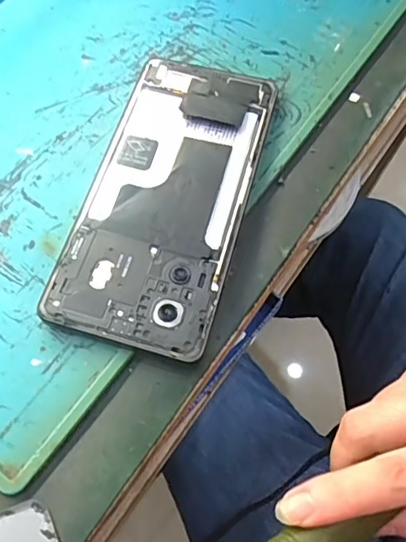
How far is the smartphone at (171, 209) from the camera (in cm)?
25.0
